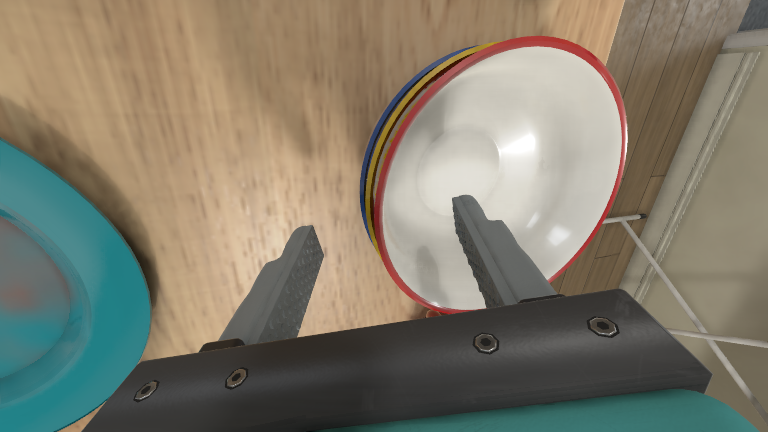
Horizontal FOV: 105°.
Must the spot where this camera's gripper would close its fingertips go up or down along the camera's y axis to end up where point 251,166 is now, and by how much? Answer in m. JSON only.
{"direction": "up", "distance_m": 0.039}

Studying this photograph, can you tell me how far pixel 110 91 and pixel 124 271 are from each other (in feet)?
0.34

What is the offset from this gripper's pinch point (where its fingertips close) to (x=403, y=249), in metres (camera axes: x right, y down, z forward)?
(0.012, 0.015, 0.032)

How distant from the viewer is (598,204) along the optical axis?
0.591 ft

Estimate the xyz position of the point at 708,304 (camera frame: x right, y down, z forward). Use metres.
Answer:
(1.522, 0.415, 1.390)

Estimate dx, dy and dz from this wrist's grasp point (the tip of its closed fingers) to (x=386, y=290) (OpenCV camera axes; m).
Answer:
(0.002, 0.062, 0.117)

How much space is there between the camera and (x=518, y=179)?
208mm

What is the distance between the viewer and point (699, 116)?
134.7cm

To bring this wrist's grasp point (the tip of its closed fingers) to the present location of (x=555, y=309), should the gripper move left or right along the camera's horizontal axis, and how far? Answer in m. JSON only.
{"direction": "right", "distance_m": 0.034}

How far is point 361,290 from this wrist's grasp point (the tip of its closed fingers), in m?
0.13

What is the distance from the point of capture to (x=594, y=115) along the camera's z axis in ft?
0.53

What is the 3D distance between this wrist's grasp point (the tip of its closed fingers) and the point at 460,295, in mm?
72

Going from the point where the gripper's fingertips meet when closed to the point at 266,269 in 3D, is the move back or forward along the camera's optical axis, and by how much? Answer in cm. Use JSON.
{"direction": "back", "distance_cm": 3.2}

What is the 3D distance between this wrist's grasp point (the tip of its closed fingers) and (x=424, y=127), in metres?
0.07

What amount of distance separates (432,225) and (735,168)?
5.972ft

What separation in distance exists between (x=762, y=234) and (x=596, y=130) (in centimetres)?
176.8

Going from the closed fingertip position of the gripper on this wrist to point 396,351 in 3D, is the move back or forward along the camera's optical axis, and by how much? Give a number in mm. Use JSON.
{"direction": "back", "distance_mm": 94}

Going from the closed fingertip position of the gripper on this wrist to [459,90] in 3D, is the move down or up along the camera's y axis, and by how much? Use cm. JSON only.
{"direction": "up", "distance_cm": 7.6}

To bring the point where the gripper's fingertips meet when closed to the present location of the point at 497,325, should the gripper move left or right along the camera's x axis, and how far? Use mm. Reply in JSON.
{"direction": "right", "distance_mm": 22}

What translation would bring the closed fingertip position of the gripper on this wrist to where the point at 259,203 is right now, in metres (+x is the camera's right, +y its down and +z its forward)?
(-0.087, -0.015, 0.053)
